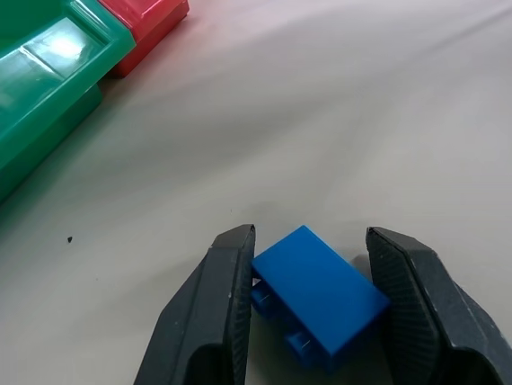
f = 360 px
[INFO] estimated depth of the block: 8.7cm
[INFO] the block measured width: 2.3cm
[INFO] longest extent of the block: 3.3cm
